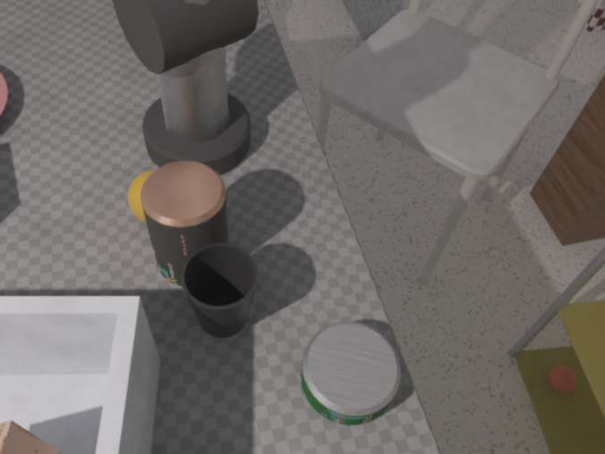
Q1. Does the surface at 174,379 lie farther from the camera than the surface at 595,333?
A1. No

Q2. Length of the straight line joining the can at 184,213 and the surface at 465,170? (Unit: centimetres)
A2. 82.7 cm

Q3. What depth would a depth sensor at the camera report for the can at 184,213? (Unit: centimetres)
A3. 47.3 cm

